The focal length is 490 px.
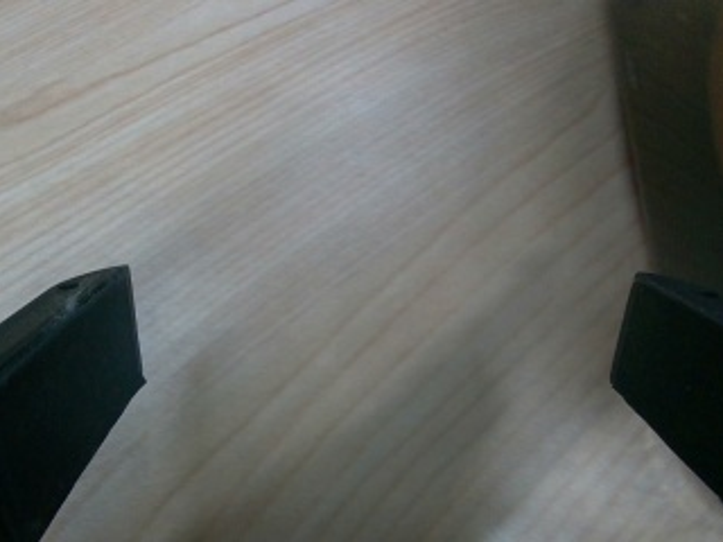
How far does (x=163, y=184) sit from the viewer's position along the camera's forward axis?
5.02 inches

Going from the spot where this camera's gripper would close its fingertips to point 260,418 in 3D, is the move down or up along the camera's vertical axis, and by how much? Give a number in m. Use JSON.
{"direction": "down", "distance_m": 0.027}

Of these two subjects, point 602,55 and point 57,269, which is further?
point 602,55

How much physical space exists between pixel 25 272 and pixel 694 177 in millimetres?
186

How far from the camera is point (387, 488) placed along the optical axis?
0.111 meters

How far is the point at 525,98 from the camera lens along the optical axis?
15.2 centimetres

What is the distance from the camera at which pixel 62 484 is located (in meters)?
0.066

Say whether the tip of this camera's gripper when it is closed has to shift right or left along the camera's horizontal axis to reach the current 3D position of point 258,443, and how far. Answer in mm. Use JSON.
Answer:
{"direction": "left", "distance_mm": 26}

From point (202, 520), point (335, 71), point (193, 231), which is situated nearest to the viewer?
point (202, 520)

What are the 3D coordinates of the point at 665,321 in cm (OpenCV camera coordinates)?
(4.8, 0.8, 8.1)

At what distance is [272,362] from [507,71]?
0.372 ft

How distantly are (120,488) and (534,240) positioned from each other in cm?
11.9

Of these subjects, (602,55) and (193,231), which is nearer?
(193,231)

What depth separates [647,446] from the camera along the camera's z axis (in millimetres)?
122

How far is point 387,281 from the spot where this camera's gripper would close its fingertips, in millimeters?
15

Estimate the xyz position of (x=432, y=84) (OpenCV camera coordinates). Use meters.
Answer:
(0.021, -0.056, 0.149)

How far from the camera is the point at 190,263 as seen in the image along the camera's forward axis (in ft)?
0.398

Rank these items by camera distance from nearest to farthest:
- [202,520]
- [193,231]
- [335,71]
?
[202,520] < [193,231] < [335,71]

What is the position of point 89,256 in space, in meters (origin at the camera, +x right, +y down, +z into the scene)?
(-0.068, -0.004, 0.118)

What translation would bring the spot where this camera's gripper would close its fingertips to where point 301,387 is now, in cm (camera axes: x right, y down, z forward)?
(-1.6, 2.0, 0.2)

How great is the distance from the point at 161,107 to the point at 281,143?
1.40 inches

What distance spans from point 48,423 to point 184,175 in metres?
0.081

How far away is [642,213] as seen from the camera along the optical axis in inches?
5.66

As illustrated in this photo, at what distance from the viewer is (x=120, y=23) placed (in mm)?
142

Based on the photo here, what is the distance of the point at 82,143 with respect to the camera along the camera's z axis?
12.8 cm

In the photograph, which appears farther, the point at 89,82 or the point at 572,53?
the point at 572,53

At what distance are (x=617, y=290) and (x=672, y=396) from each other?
0.059 m
